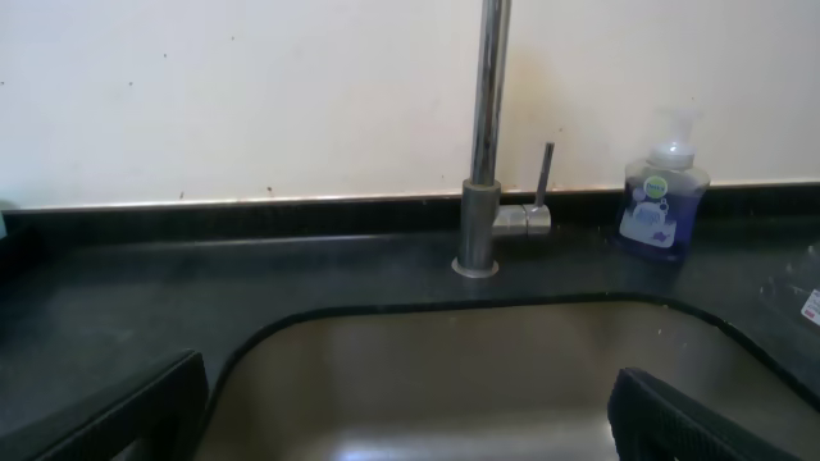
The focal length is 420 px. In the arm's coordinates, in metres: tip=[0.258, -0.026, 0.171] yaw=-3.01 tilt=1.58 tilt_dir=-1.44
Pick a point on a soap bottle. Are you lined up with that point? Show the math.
Soap bottle: pixel (660, 204)
Spot straight below the gripper: below the picture
Error right in the picture ≈ 0.259 m
Error up in the picture ≈ 0.349 m
Picture right, in the arm's axes = (cos(yaw), sin(yaw)) = (cos(-3.01), sin(-3.01)) = (-0.991, -0.131)
Picture up, in the arm's axes = (-sin(yaw), cos(yaw)) = (0.131, -0.991)
Move = error right · picture right + error up · picture up = 0.259 · (-0.991, -0.131) + 0.349 · (0.131, -0.991) = (-0.211, -0.380) m
New position = tip + move = (0.258, -0.026) + (-0.211, -0.380) = (0.047, -0.406) m
Distance to move = √((-0.211)² + (-0.380)²) = 0.435 m
Lined up (within 0.02 m)? 0.435 ≥ 0.02, so no
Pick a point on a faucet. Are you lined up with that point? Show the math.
Faucet: pixel (484, 128)
Spot straight below the gripper: below the picture
Error right in the picture ≈ 0.061 m
Error up in the picture ≈ 0.305 m
Picture right, in the arm's axes = (cos(yaw), sin(yaw)) = (cos(-3.01), sin(-3.01)) = (-0.991, -0.131)
Picture up, in the arm's axes = (-sin(yaw), cos(yaw)) = (0.131, -0.991)
Move = error right · picture right + error up · picture up = 0.061 · (-0.991, -0.131) + 0.305 · (0.131, -0.991) = (-0.020, -0.310) m
New position = tip + move = (0.258, -0.026) + (-0.020, -0.310) = (0.238, -0.336) m
Distance to move = √((-0.020)² + (-0.310)²) = 0.311 m
Lined up (within 0.02 m)? 0.311 ≥ 0.02, so no
